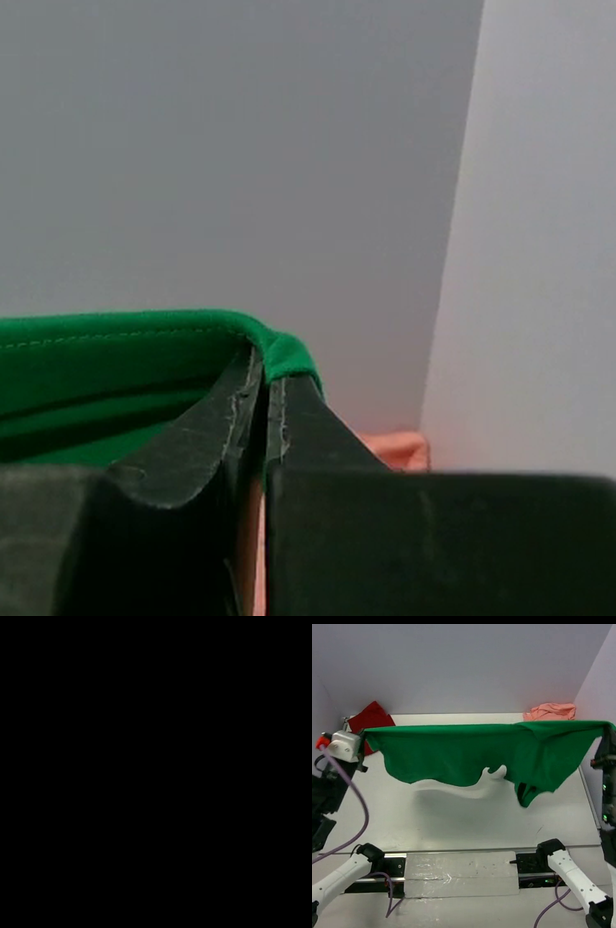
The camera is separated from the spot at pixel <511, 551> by 3.1 cm.
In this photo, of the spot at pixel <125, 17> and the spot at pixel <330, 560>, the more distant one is the spot at pixel <125, 17>.
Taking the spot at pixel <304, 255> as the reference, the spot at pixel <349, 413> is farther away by 13.6 cm.
